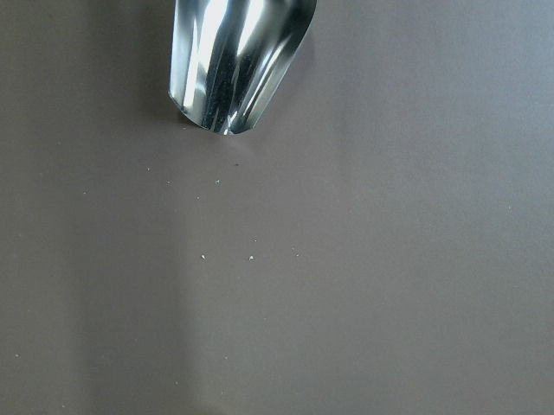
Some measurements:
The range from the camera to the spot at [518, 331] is 34.6 cm.
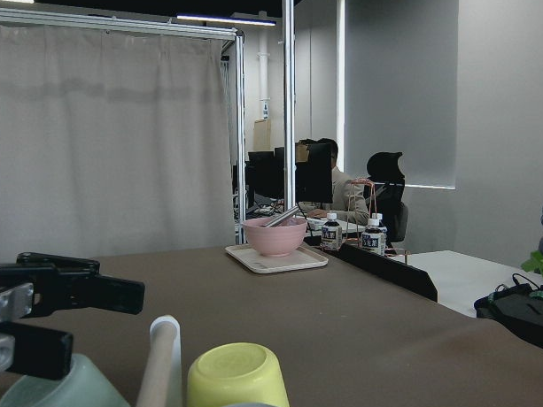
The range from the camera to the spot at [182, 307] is 80.4 cm.
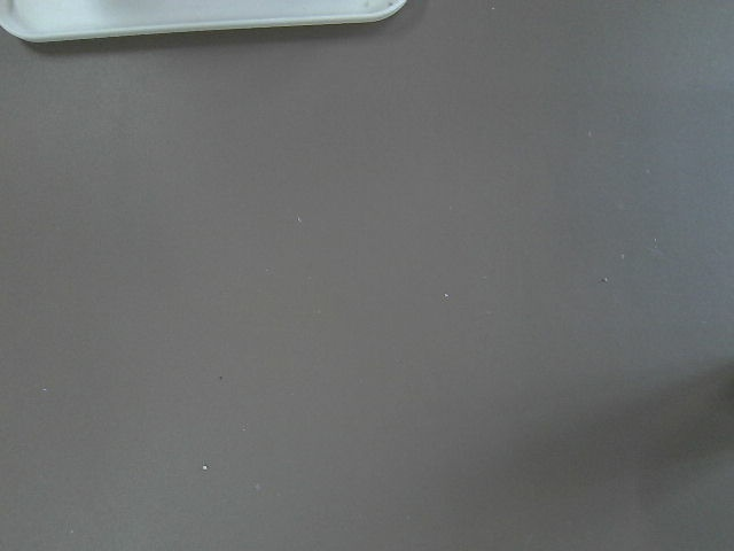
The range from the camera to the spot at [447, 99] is 37.7 cm.
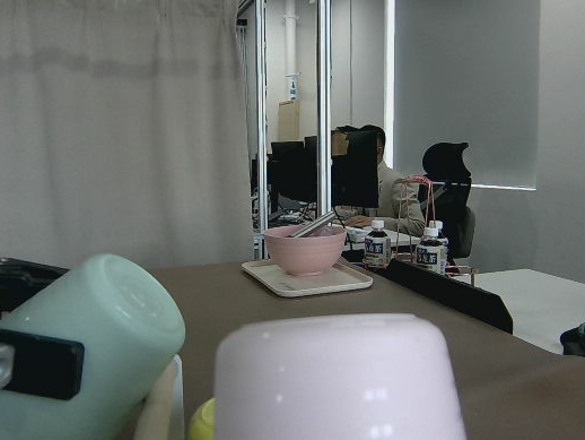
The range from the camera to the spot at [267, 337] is 11.1 cm.
